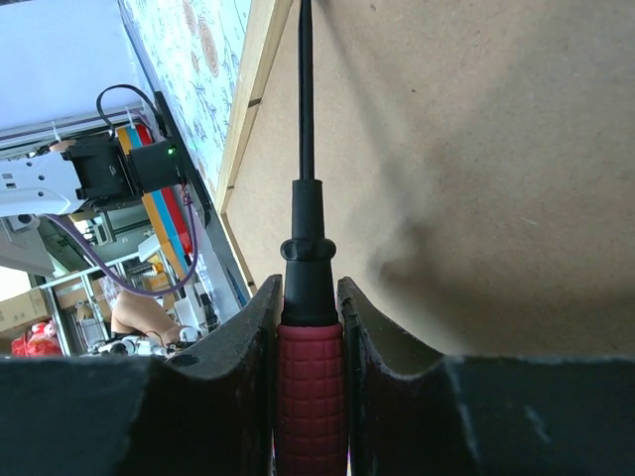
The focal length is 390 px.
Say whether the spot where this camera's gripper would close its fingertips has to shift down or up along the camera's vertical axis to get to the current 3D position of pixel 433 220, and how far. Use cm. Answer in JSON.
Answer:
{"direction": "up", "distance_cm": 2.3}

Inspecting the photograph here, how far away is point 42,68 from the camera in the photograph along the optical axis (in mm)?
669

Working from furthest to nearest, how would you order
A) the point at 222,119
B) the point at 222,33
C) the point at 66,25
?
1. the point at 66,25
2. the point at 222,119
3. the point at 222,33

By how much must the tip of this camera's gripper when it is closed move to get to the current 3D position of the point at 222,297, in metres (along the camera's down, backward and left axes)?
(0.088, -0.549, 0.165)

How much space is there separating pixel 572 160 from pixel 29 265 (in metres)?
1.127

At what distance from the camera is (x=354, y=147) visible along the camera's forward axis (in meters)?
0.134

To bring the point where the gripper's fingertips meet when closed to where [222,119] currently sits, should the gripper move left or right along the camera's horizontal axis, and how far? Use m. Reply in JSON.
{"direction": "left", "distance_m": 0.071}

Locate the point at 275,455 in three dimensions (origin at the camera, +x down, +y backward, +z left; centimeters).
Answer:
(5.9, -10.6, 1.1)

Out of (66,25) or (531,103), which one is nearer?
(531,103)

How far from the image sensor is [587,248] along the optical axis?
0.238ft

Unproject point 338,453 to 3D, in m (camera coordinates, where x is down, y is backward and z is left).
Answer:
(0.058, -0.104, -0.006)

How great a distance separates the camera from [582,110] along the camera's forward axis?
6.6 cm

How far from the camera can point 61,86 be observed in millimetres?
714

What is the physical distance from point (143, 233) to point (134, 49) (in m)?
3.437

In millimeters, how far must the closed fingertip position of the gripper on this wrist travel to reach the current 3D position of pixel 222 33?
173

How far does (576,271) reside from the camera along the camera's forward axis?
76 mm

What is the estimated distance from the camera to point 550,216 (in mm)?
77

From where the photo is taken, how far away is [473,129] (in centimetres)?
8.8

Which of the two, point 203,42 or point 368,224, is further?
point 203,42

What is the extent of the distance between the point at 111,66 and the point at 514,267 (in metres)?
0.838

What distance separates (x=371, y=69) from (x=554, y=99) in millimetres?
56

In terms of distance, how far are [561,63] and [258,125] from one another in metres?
0.164

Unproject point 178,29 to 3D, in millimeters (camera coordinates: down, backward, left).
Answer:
(-180, -329, 118)

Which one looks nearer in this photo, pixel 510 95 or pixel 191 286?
pixel 510 95

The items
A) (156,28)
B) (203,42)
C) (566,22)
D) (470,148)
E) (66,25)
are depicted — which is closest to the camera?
(566,22)

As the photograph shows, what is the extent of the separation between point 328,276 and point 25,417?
3.44 inches

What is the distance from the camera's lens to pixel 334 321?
11.3cm
